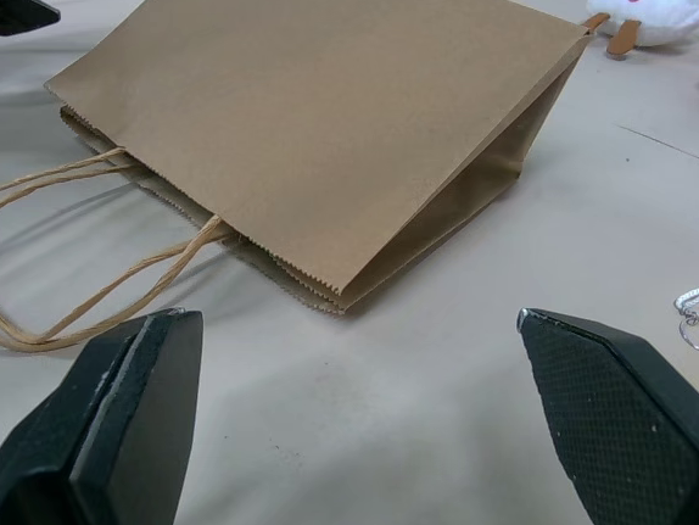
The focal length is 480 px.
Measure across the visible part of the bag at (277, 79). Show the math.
Real size ≈ 19.3 cm
Endpoints: (139, 8), (499, 193)
Size in the image = sqrt((499 - 139)^2 + (193 - 8)^2) = 405 px
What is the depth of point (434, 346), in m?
0.153
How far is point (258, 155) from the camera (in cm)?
17.4
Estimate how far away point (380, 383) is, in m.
0.144
